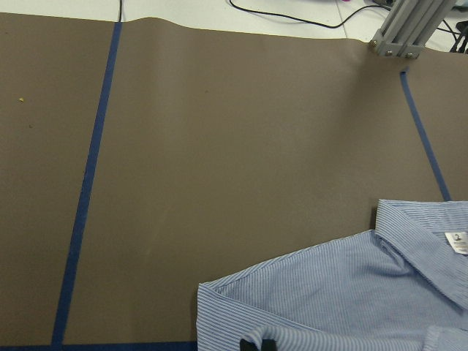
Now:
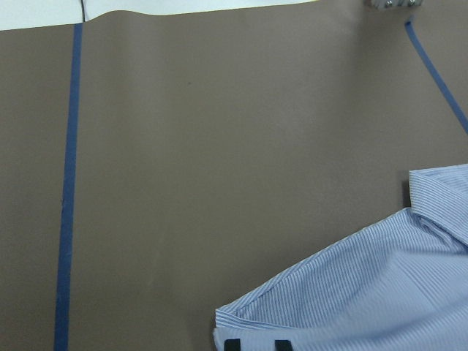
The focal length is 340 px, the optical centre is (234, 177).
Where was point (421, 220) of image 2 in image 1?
[381, 241]
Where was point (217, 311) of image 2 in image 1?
[200, 284]
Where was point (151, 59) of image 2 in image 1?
[177, 65]
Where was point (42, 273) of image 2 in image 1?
[58, 230]
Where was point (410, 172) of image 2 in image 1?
[380, 200]
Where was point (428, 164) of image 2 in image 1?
[396, 197]
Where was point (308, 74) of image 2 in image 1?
[310, 103]
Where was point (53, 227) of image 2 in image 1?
[73, 193]
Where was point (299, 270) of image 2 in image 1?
[273, 264]
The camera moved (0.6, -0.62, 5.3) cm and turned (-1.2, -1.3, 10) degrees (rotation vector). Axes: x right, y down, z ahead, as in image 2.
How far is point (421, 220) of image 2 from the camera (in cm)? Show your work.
Same point in image 1: (381, 241)
Lens distortion: small
With the camera's turn undone = (381, 241) rotated by (1.2, 1.3, -10) degrees = (398, 207)
Shift in x = 398 − 421 = -23 px
Pixels from centre = 398 − 234 = 164 px
Depth = (focal length × move right − pixels from centre × move ahead) ÷ shift = (340 × 0.6 − 164 × 5.3) ÷ (-23) = (204 − 869.2) ÷ (-23) = -665.2 ÷ (-23) = 28.9 cm
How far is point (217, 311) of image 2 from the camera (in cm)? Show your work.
Same point in image 1: (200, 284)
Lens distortion: small
With the camera's turn undone = (200, 284) rotated by (1.2, 1.3, -10) degrees = (226, 280)
Shift in y = 280 − 311 = -31 px
Pixels from centre = 280 − 177 = 103 px
Depth = (focal length × move down − pixels from centre × move ahead) ÷ shift = (340 × (-0.62) − 103 × 5.3) ÷ (-31) = (-210.8 − 545.9) ÷ (-31) = -756.7 ÷ (-31) = 24.4 cm
